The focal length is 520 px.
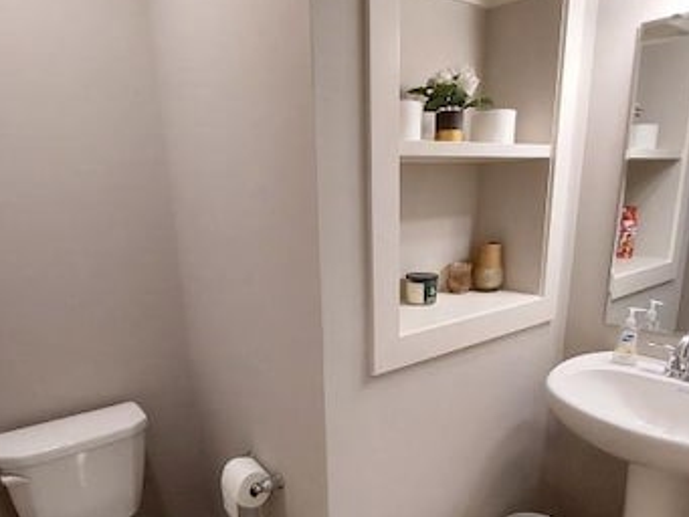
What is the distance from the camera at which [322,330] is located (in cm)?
116

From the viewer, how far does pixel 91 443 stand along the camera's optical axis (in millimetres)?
1457

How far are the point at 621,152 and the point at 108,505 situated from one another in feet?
6.28

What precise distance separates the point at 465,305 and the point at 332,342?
0.59m

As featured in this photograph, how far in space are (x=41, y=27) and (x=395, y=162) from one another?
109 centimetres

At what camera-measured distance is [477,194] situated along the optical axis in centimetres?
185

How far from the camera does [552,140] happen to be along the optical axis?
63.9 inches

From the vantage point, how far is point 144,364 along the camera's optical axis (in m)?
1.76

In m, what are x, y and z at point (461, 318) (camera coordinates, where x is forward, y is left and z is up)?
(1.47, -0.33, -0.18)

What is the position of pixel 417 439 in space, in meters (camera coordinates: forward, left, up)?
(1.41, -0.20, -0.51)

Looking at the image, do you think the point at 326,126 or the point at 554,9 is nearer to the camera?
the point at 326,126

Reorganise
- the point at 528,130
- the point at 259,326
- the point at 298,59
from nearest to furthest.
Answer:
the point at 298,59 → the point at 259,326 → the point at 528,130

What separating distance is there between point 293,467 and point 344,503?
172 millimetres

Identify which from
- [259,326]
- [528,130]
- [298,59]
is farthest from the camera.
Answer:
[528,130]

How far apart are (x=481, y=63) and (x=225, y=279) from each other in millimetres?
1091

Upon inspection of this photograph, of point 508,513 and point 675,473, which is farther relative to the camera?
point 508,513

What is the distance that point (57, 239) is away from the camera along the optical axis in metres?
1.57

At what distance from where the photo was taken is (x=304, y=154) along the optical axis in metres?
1.14

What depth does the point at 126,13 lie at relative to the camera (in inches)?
65.6

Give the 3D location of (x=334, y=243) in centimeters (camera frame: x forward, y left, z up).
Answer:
(116, 3, 2)

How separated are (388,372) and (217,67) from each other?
0.90 m

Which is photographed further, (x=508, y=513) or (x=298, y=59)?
(x=508, y=513)

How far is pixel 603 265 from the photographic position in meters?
1.74
